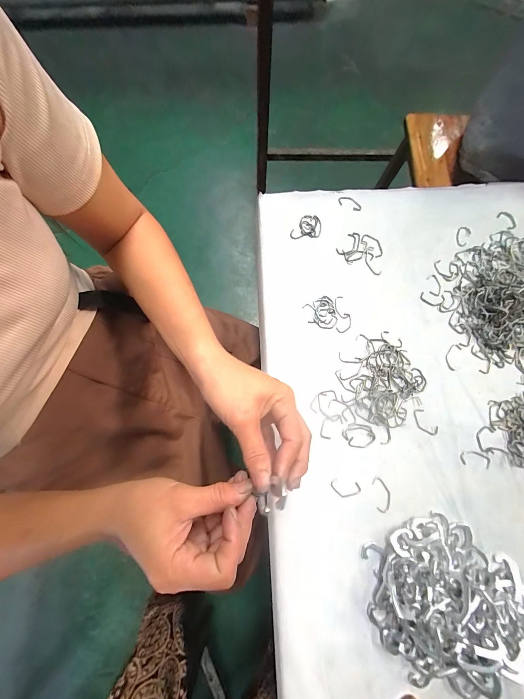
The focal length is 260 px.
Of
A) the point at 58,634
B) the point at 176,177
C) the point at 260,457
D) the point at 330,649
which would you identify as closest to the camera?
the point at 260,457

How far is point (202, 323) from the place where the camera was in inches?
9.74

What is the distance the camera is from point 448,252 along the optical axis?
0.395 m

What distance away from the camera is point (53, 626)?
35.38 inches

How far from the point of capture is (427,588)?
26.5 cm

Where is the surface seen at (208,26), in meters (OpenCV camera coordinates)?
(-0.267, -1.614, 1.306)

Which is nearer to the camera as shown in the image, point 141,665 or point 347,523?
point 347,523

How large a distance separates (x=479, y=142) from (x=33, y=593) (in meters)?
1.803

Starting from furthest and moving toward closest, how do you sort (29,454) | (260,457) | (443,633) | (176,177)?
(176,177) → (29,454) → (443,633) → (260,457)

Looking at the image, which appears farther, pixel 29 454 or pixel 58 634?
pixel 58 634

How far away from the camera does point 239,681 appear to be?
785 mm

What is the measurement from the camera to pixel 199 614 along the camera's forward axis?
0.834m

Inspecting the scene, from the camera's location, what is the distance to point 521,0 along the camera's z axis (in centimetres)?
107.0

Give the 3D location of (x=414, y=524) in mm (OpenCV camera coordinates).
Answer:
(175, 200, 300)

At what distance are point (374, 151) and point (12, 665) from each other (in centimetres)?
218.0

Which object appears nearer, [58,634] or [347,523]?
[347,523]

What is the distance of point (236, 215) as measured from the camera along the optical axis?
149.9 centimetres

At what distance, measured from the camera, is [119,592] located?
0.932 metres

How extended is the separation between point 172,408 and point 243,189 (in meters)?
1.394

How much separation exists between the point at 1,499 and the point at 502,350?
59.6 centimetres

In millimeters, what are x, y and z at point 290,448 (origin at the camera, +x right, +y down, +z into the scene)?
(23, 78, 206)

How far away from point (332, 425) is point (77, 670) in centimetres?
135.4

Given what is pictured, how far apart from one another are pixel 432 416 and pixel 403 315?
0.462 ft
